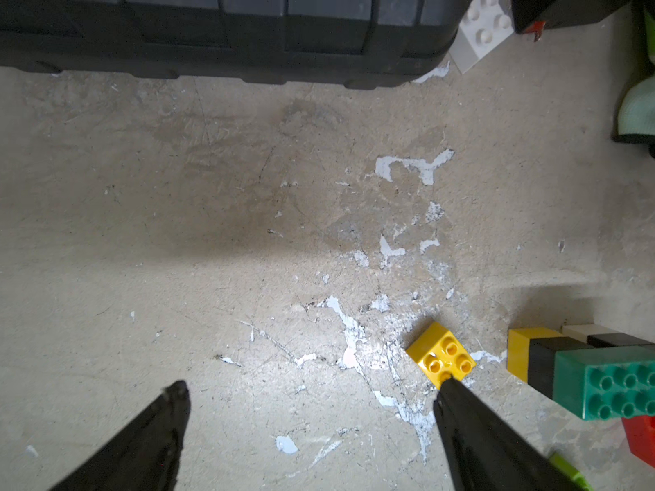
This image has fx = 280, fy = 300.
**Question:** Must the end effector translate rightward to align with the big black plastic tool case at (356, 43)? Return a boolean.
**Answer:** true

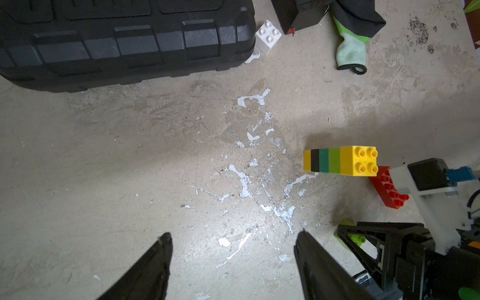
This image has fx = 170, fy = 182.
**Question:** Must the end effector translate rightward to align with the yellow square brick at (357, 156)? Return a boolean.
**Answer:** true

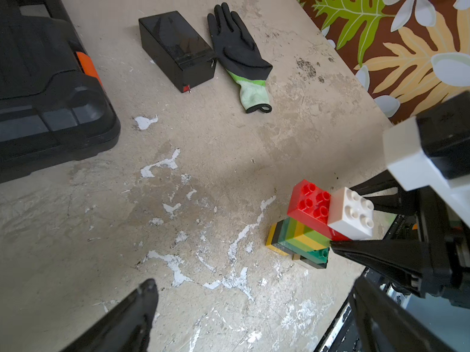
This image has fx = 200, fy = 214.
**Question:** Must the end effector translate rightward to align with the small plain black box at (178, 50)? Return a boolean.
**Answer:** false

